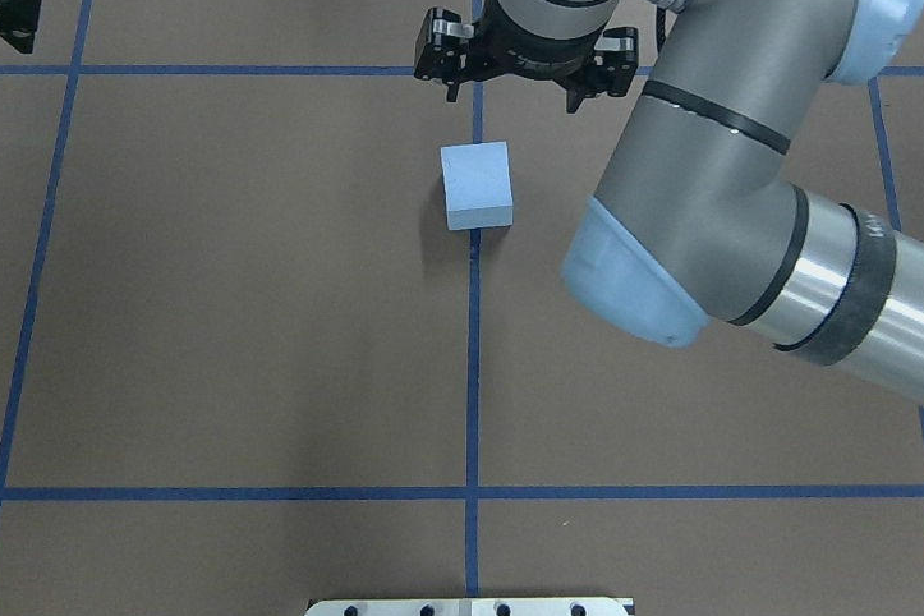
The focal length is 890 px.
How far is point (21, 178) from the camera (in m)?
0.85
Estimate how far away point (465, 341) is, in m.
0.80
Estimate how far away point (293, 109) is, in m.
0.89
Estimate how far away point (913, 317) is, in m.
0.41
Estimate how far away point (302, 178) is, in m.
0.86
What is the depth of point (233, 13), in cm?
92.3
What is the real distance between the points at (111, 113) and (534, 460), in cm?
52.6
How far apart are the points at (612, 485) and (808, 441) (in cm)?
17.6
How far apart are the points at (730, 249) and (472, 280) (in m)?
0.44
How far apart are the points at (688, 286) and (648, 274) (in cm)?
2.0
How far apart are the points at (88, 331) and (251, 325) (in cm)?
14.4
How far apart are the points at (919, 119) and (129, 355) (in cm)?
78.2
